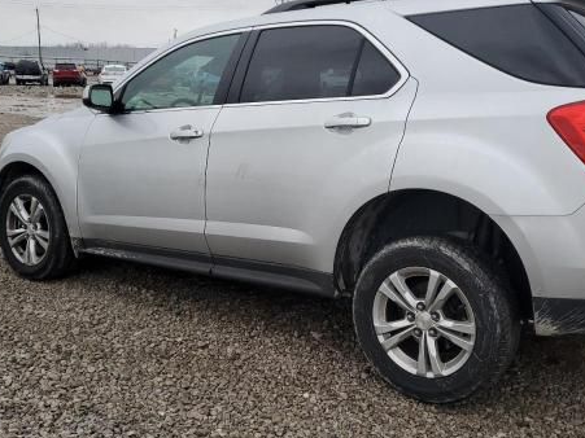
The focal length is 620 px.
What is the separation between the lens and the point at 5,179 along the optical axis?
4.65 m

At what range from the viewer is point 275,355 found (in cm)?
330

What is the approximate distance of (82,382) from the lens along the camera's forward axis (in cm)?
301

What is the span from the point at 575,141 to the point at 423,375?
1.17 m

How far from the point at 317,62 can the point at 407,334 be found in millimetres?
1417

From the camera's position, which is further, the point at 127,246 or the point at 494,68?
the point at 127,246

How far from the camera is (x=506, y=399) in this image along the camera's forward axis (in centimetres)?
281

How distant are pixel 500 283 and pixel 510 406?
0.64m

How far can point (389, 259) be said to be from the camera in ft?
8.98

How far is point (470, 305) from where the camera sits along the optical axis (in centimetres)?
254

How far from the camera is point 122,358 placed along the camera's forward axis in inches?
129

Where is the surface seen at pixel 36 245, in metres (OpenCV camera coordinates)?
(-1.76, 0.18, 4.45)

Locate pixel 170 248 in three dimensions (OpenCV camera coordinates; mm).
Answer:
(-709, 170, 3708)

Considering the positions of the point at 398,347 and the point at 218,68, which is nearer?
the point at 398,347

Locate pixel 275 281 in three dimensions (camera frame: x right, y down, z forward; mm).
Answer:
(-84, 323, 3227)

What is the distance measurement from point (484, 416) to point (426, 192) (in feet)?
3.31

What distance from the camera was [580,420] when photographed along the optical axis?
2.63 m

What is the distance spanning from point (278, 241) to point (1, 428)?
143 cm

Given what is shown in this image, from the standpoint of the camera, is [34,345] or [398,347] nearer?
[398,347]

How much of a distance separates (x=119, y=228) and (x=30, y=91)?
107ft

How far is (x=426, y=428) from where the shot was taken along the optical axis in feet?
8.48
